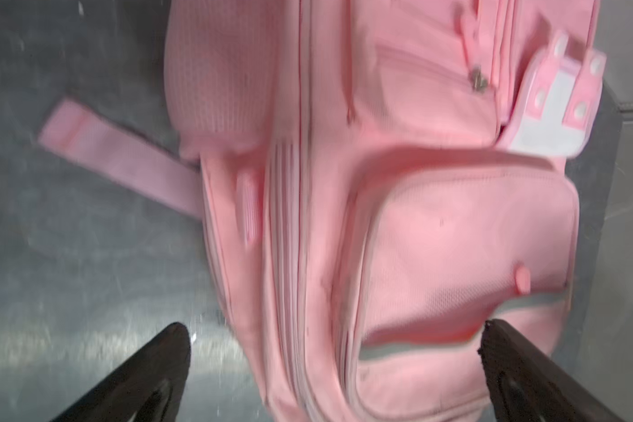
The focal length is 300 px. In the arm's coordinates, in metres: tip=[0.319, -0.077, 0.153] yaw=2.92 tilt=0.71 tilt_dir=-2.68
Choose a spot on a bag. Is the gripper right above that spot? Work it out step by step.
Bag: at (396, 194)
Going straight down, the gripper lands at: (266, 282)
Error right in the image ≈ 0.060 m
Error up in the image ≈ 0.037 m
Image right, in the arm's axes = (cos(yaw), sin(yaw)) = (cos(2.92), sin(2.92)) = (-0.976, 0.220)
Image up, in the arm's axes = (-sin(yaw), cos(yaw)) = (-0.220, -0.976)
Move = error right × image right + error up × image up = 0.060 × (-0.976, 0.220) + 0.037 × (-0.220, -0.976) = (-0.067, -0.023) m
New position = tip + move = (0.319, -0.077) + (-0.067, -0.023) = (0.252, -0.100) m
Distance to move = √((-0.067)² + (-0.023)²) = 0.071 m
Lined up (within 0.02 m)? 0.071 ≥ 0.02, so no
